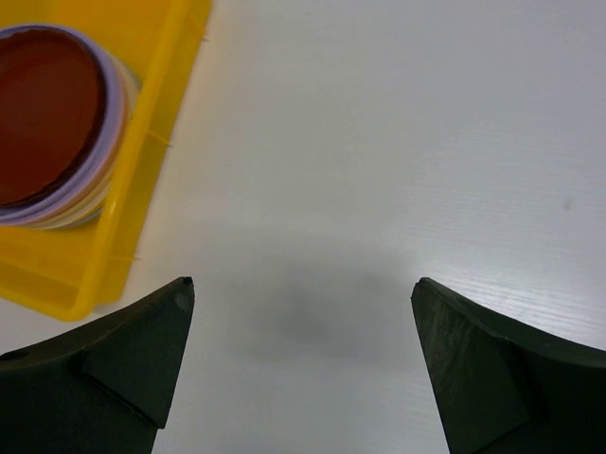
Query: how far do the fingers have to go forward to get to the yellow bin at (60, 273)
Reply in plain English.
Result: 5.7 inches more.
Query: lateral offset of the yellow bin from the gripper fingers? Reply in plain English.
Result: It's 10.3 inches left.
